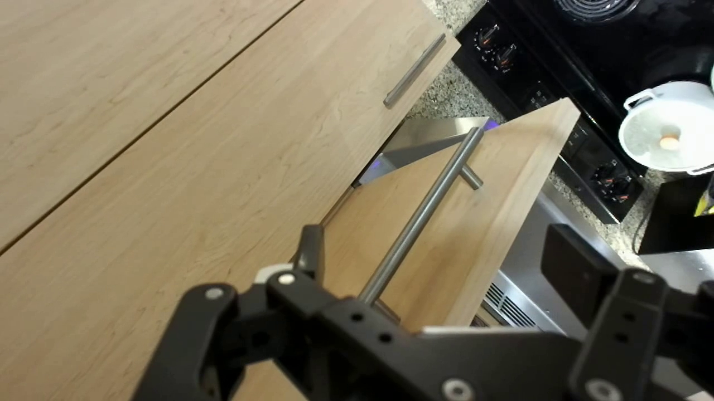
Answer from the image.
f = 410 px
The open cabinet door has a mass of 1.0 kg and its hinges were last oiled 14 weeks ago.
Camera-to-lidded white pot located at [664, 120] range, in cm? Answer: Approximately 112.5 centimeters.
The point at [574, 351] further away than the point at [584, 67]? Return a boolean. Answer: False
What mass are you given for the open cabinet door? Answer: The open cabinet door's mass is given as 1.0 kg.
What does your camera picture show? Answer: It shows my black gripper near an open light wood cabinet door in a kitchen, with a stove and a white pot off to the right.
Work out which of the point at [674, 116] and the point at [615, 362] is closer to the camera. Answer: The point at [615, 362].
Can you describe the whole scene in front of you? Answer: I see a kitchen at a tilted angle, with light wood cabinet fronts filling much of the view and one door standing open with a bar handle on it. A black stove with knobs and a white pot are at the upper right, next to speckled countertop. My dark gripper parts stretch across the bottom.
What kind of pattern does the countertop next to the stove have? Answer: A speckled, granite-like pattern
